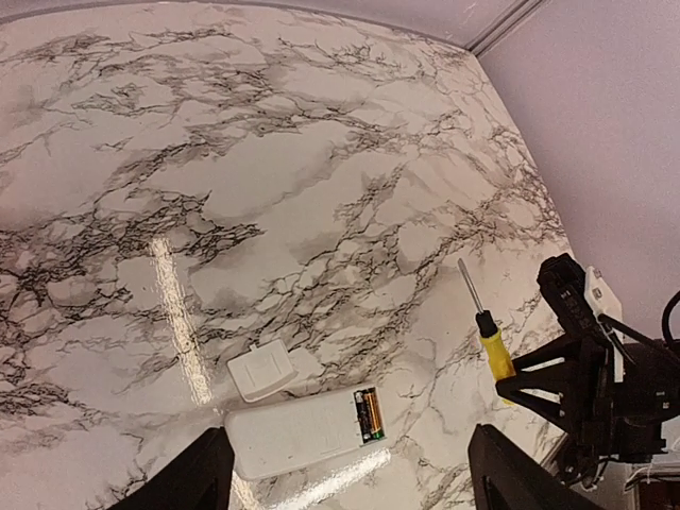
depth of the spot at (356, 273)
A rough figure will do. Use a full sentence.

The camera sees the spot at (356, 273) at a depth of 33 centimetres.

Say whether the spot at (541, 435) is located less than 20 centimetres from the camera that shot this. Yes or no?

No.

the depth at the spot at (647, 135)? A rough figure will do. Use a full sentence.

The depth of the spot at (647, 135) is 44 centimetres.

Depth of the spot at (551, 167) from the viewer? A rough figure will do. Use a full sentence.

Seen from the camera, the spot at (551, 167) lies at a depth of 62 centimetres.

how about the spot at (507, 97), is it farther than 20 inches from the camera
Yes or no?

Yes.

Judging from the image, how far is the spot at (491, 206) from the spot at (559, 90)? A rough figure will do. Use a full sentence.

In the real scene, the spot at (491, 206) and the spot at (559, 90) are separated by 34 centimetres, point to point.

